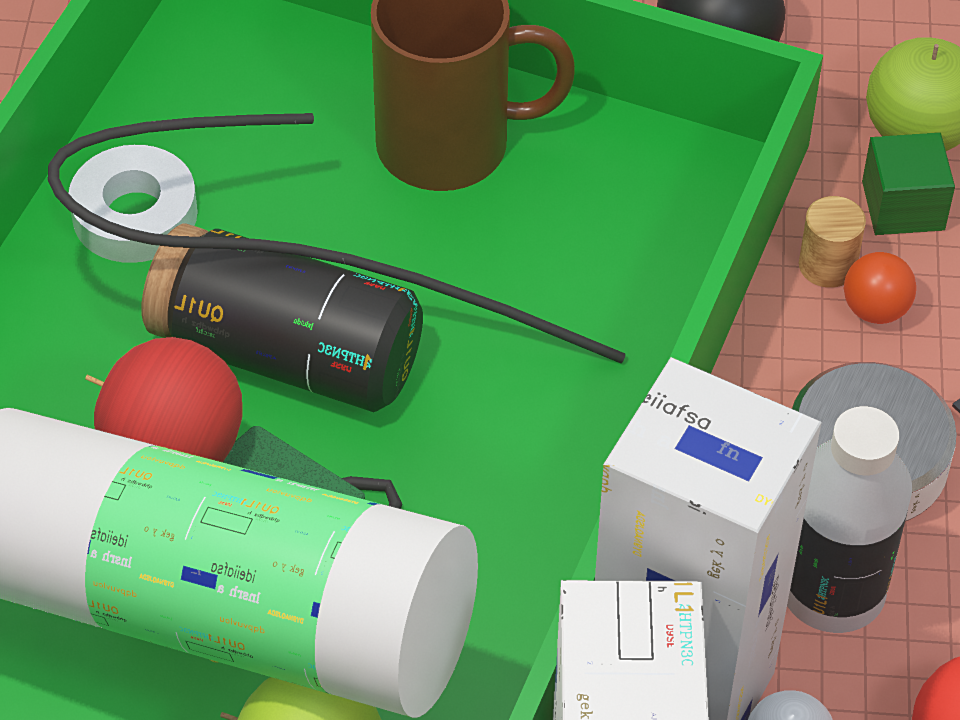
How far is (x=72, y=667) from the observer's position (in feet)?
4.253

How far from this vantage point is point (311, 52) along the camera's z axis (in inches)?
60.78

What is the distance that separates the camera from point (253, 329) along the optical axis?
4.447 ft

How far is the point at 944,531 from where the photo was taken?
135.0 centimetres

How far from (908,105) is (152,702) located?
53.1 centimetres

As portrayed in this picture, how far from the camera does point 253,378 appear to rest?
1.402 metres

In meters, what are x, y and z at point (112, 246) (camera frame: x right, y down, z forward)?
(-0.200, -0.062, 1.439)

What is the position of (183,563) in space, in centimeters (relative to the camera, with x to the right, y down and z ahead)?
(-13.1, 9.0, 117.1)

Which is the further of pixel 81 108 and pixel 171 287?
pixel 81 108

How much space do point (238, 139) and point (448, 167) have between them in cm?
12.7

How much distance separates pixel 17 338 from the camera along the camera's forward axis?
1.417 metres

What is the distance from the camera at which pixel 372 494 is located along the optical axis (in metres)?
1.358

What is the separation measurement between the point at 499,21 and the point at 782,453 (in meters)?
0.411

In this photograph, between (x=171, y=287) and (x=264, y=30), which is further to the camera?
(x=264, y=30)

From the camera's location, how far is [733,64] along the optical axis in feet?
4.806

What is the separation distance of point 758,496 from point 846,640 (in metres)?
0.232

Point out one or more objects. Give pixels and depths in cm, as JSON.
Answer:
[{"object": "cylinder", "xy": [831, 240], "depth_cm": 141.2}, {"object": "cube", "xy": [908, 183], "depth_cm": 143.8}]
